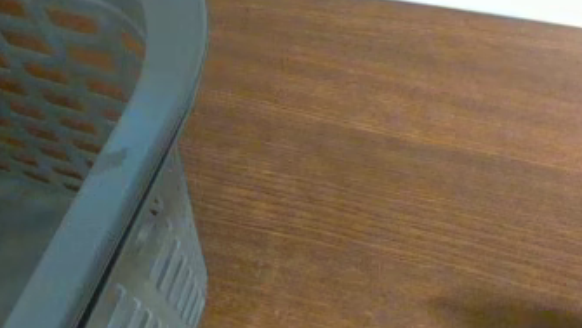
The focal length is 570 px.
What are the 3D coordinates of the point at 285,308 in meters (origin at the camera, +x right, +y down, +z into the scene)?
(-0.004, 0.107, 0.415)

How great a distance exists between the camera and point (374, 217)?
44.4cm

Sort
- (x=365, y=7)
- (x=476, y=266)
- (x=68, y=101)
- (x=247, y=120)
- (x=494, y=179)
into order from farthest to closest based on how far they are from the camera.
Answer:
1. (x=365, y=7)
2. (x=247, y=120)
3. (x=494, y=179)
4. (x=476, y=266)
5. (x=68, y=101)

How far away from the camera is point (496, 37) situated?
518mm

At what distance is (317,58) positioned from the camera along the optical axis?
0.522 metres

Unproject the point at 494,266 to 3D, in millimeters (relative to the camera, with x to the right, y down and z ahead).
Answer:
(152, 77, 419)

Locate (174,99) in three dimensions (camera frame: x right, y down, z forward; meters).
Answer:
(-0.033, -0.018, 0.162)

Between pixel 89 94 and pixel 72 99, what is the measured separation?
0.020 meters

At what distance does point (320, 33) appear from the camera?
1.757 ft

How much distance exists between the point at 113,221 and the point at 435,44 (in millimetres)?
433

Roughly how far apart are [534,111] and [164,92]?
1.307 feet

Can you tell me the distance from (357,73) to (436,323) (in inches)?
9.00

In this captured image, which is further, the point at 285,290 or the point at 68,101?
the point at 285,290

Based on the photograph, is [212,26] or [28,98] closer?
[28,98]

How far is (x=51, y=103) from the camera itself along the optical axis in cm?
32.1

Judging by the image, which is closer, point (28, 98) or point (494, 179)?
point (28, 98)

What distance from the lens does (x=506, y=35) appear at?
51.8 cm

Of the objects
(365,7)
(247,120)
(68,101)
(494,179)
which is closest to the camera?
(68,101)

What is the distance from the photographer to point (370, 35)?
0.530 meters

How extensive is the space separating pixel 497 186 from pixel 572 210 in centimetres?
5.8

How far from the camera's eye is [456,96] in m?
0.492

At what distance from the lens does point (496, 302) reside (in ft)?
1.332

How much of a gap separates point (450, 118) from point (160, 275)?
0.303 meters
